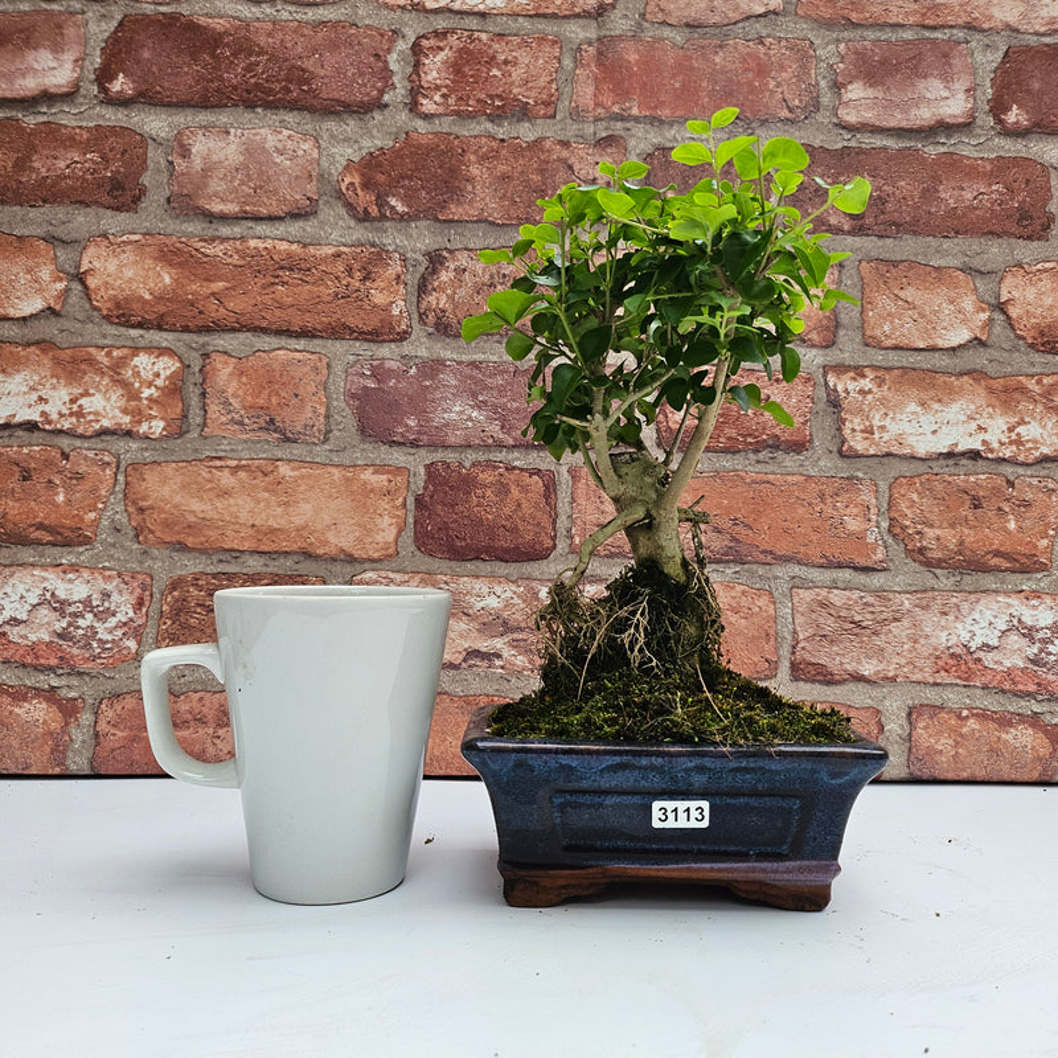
* **camera range to the point at column 352, row 128 (mm):** 718
* **distance the bonsai tree at column 643, row 363 to the point at column 204, row 694 (mm):** 306
* **the white ceramic mug at column 318, row 728 camera distance (mm):** 501
* **the rectangular bonsai pot at column 668, row 813 compared to the point at column 925, row 390, nearer:** rectangular bonsai pot at column 668, row 813
* **distance from camera to the bonsai tree at column 643, row 363 (mm):** 532
* **Distance (the rectangular bonsai pot at column 668, row 813, the white ceramic mug at column 318, row 728) (mm):** 124
* **camera range to the point at column 204, row 694 (mm):** 714
* **dist the point at column 925, row 390 to the point at column 352, row 128 (mm):** 311
